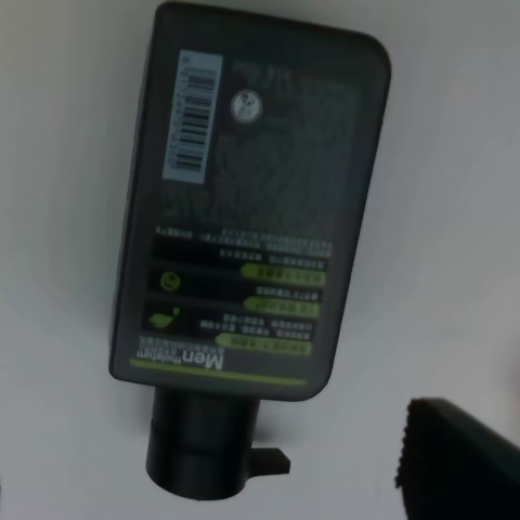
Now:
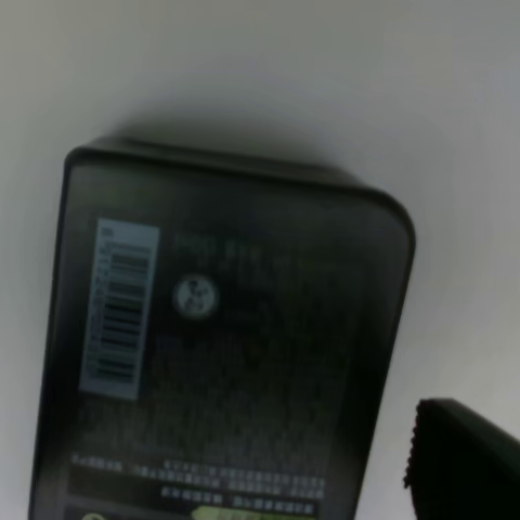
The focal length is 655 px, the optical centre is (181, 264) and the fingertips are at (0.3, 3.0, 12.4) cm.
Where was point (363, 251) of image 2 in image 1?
[358, 76]
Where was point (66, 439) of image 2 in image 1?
[151, 215]
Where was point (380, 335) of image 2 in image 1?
[369, 136]
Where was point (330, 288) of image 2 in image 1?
[337, 101]
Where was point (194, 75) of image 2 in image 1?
out of view
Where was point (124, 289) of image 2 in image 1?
[196, 101]
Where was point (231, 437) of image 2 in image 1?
[268, 211]
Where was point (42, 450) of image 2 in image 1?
[131, 226]
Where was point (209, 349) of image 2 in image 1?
[255, 145]
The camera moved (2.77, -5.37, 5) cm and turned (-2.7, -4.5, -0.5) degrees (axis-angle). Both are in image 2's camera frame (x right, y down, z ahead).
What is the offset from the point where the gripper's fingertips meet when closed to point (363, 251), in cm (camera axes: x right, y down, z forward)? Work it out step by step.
Same point in image 1: (358, 76)
Lens distortion: small
Corrected for the turn = (358, 76) rotated by (2.7, 4.5, 0.5) degrees = (420, 39)
Shift in y = 39 - 251 = -212 px
Pixels from centre = 39 - 264 = -225 px
Depth = (focal length * move down - pixels from centre * move ahead) / shift = (655 * (-5.37) - (-225) * 5) / (-212) = (-3517.35 - (-1125)) / (-212) = -2392.35 / (-212) = 11.3 cm
Right of the camera = (x - centre x) * depth / focal length = (363 - 181) * 11.3 / 655 = 3.1 cm
Down from the camera = (y - centre y) * depth / focal length = (251 - 264) * 11.3 / 655 = -0.2 cm
From the fingertips = (right, down, depth) - fingertips = (3.1, -0.2, 11.3) - (0.3, 3.0, 12.4) = (2.8, -3.2, -1.1) cm
Between the fingers? no
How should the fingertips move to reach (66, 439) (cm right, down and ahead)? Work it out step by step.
Same point in image 1: (151, 215)
Lens distortion: small
Corrected for the turn = (151, 215) rotated by (2.7, 4.5, 0.5) degrees = (203, 184)
Shift in y = 184 - 439 = -255 px
Pixels from centre = 184 - 264 = -80 px
Depth = (focal length * move down - pixels from centre * move ahead) / shift = (655 * (-5.37) - (-80) * 5) / (-255) = (-3517.35 - (-400)) / (-255) = -3117.35 / (-255) = 12.2 cm
Right of the camera = (x - centre x) * depth / focal length = (66 - 181) * 12.2 / 655 = -2.1 cm
Down from the camera = (y - centre y) * depth / focal length = (439 - 264) * 12.2 / 655 = 3.3 cm
From the fingertips = (right, down, depth) - fingertips = (-2.1, 3.3, 12.2) - (0.3, 3.0, 12.4) = (-2.4, 0.3, -0.2) cm
Between the fingers? maybe
